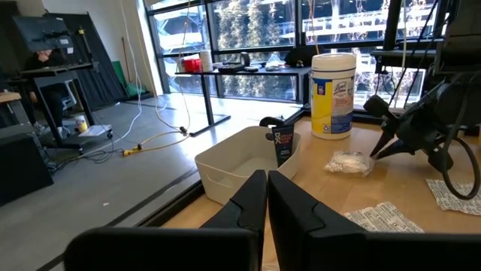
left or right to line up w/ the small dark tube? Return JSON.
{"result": "right"}
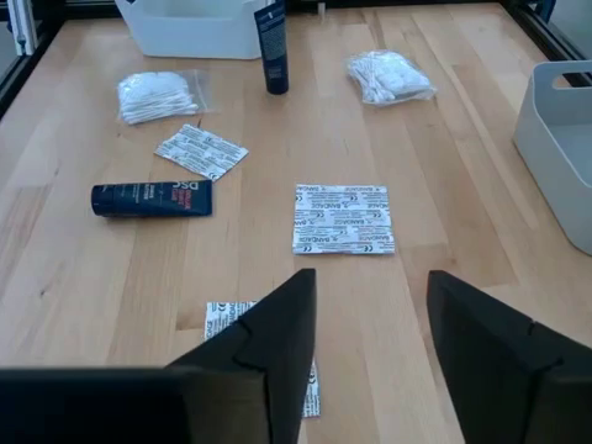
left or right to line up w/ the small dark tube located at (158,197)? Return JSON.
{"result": "left"}
